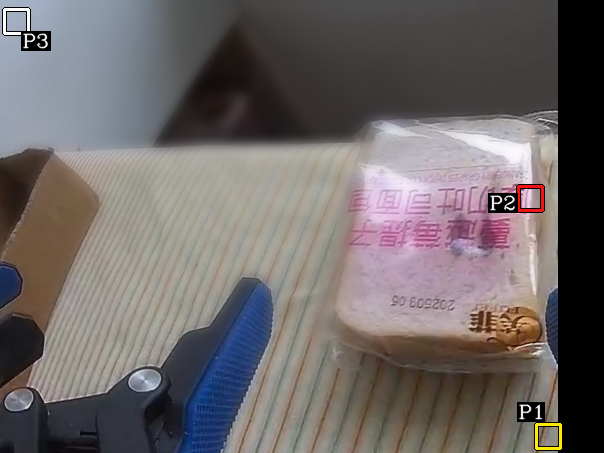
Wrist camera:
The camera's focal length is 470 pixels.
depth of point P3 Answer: roughly 18.2 in
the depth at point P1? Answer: roughly 5.6 in
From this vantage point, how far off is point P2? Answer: roughly 6.2 in
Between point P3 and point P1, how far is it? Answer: roughly 24.3 in
